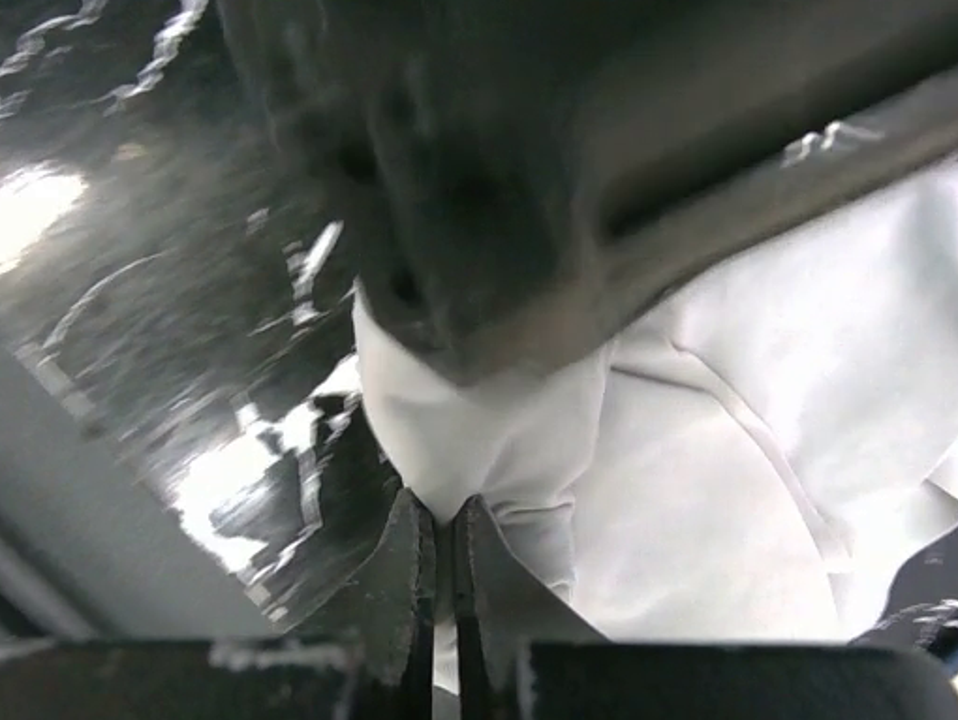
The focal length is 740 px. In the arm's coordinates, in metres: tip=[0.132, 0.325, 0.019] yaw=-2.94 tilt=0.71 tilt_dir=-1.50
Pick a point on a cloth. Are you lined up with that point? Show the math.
Cloth: pixel (735, 474)
Spot straight below the gripper: (444, 501)
Offset right in the image ≈ 0.063 m
Offset up in the image ≈ 0.004 m
Image right, in the arm's axes = (cos(yaw), sin(yaw)) = (cos(-2.94), sin(-2.94)) = (-0.980, -0.200)
Image up, in the arm's axes = (-sin(yaw), cos(yaw)) = (0.200, -0.980)
Move = offset right × image right + offset up × image up = 0.063 × (-0.980, -0.200) + 0.004 × (0.200, -0.980) = (-0.061, -0.017) m
New position = tip + move = (0.132, 0.325) + (-0.061, -0.017) = (0.071, 0.308) m
Length of the move = √((-0.061)² + (-0.017)²) = 0.063 m
Lined up (within 0.02 m)? 0.063 ≥ 0.02, so no
